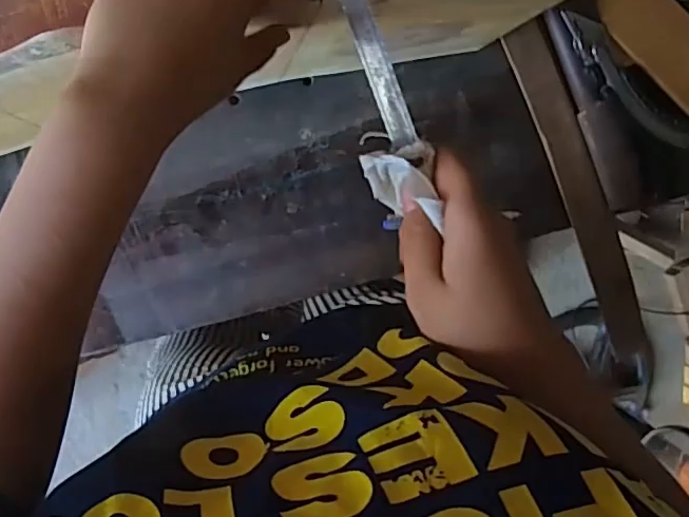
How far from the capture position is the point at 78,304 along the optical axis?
0.900 feet

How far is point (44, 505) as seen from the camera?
9.39 inches

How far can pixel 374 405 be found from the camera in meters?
0.265

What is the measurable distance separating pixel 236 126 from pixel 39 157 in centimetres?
33.3

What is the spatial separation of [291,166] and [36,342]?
36.1 centimetres

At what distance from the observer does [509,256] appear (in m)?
0.329

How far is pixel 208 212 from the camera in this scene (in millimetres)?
587

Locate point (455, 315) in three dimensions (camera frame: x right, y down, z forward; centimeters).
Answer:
(5.4, 2.7, 31.1)

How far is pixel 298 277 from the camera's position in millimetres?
602

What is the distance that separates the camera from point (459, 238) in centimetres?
31.6

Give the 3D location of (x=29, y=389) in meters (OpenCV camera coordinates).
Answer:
(-0.141, 0.059, 0.263)

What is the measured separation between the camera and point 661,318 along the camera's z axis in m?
1.517

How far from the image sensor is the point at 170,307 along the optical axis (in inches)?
23.32

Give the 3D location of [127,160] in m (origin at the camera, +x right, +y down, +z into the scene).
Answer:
(-0.092, -0.042, 0.264)
